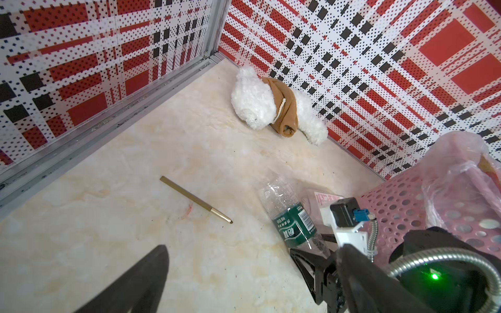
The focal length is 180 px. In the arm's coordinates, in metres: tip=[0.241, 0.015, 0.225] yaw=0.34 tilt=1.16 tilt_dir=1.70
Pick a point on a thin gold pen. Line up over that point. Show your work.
Thin gold pen: pixel (195, 199)
Spot straight below the gripper: (186, 280)
Offset right in the picture: about -0.009 m, after correcting for the viewing angle (in raw pixels, the point is right of the landing spot)
Offset up in the picture: about 0.109 m
Picture right, in the arm's axes = (cos(yaw), sin(yaw)) = (cos(0.34), sin(0.34)) = (0.943, 0.333)
Picture up, in the arm's axes = (-sin(yaw), cos(yaw)) = (-0.333, 0.943)
Move = offset right * picture right + offset up * picture up = -0.009 * (0.943, 0.333) + 0.109 * (-0.333, 0.943) = (-0.045, 0.100) m
New position = tip + move = (0.241, 0.015) + (-0.045, 0.100) = (0.196, 0.115) m
Distance to move = sqrt((-0.045)^2 + 0.100^2) = 0.110 m
Lined up before the move (within 0.02 m)? 0.110 >= 0.02, so no
